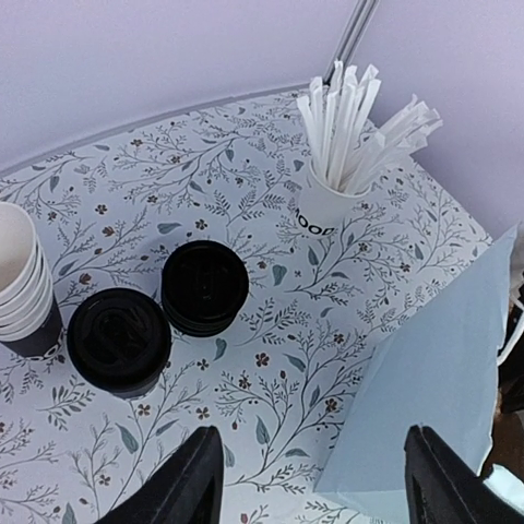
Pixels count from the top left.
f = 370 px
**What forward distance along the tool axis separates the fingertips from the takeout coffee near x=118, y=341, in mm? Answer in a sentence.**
The along-axis distance from the fingertips to the takeout coffee near x=118, y=341 works out to 139 mm.

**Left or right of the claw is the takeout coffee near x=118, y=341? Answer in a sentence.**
With the gripper as reference, the takeout coffee near x=118, y=341 sits to the left.

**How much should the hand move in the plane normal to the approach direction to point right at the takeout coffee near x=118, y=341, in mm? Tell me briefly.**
Move the gripper 150 mm left and 81 mm down.

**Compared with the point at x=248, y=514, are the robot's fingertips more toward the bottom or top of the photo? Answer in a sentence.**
The robot's fingertips are nearer the top of the photo than the point at x=248, y=514.

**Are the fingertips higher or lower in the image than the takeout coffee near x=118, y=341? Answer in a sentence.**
In the image, the fingertips appear lower than the takeout coffee near x=118, y=341.

